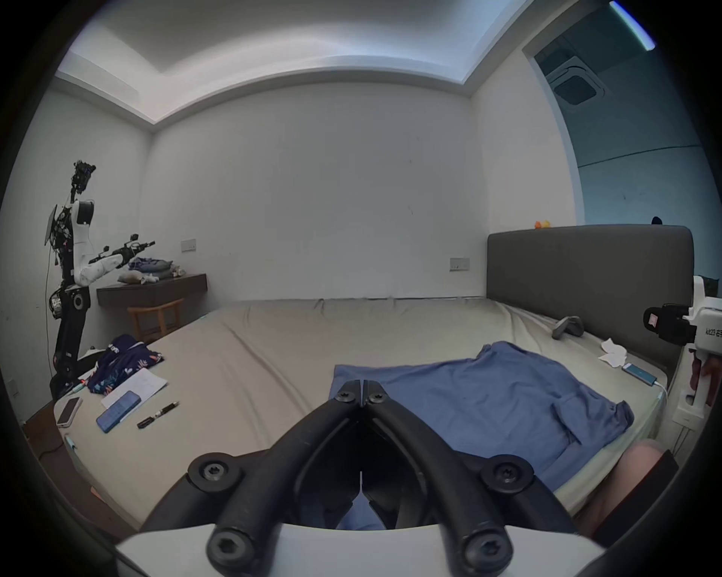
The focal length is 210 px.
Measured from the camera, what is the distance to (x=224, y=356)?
631mm

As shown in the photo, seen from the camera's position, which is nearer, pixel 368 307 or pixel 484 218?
pixel 368 307

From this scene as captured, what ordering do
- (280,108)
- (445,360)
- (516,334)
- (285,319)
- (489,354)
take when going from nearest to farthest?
(489,354), (445,360), (516,334), (285,319), (280,108)

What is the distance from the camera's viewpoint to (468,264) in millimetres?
1536

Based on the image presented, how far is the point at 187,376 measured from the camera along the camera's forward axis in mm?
474

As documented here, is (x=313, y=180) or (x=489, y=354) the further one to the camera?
(x=313, y=180)

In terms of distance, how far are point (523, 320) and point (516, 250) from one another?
50.1cm

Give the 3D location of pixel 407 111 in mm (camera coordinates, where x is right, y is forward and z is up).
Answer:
(371, 1315, 1451)

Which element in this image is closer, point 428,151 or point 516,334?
point 516,334

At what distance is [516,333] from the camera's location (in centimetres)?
76.3

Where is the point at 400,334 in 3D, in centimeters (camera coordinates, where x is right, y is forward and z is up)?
(16.1, 86.1, -18.5)

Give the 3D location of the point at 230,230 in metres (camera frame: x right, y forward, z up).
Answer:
(-0.995, 1.395, 0.454)

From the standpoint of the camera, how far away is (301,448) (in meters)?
0.06

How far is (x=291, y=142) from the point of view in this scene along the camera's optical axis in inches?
51.69

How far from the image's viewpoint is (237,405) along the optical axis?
1.318ft

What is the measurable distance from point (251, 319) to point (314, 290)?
0.55 m

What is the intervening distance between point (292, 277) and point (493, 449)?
147.2 cm

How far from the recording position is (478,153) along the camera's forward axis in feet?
4.56

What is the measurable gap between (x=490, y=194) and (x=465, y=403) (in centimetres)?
164.6

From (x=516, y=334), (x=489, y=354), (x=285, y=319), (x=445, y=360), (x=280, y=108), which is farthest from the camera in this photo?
(x=280, y=108)

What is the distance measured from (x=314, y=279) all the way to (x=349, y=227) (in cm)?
44.4

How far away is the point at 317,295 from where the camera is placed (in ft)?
4.98

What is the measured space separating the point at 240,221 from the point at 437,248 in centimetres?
148.2
